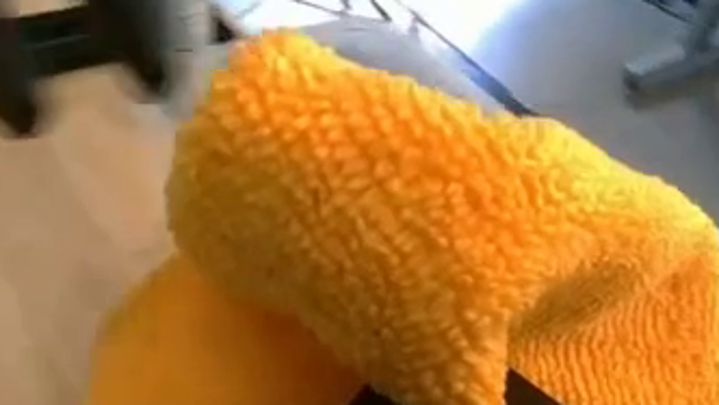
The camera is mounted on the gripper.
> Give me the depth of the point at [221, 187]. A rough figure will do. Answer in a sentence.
Seen from the camera, the point at [221, 187] lies at a depth of 9 cm.
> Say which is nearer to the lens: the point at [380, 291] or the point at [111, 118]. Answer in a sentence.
Measured from the camera, the closer of the point at [380, 291] and the point at [111, 118] is the point at [380, 291].
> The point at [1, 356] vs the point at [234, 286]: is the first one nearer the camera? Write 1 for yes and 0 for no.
0
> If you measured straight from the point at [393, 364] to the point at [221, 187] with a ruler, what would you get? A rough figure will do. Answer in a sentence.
The point at [393, 364] and the point at [221, 187] sit about 3 cm from each other.
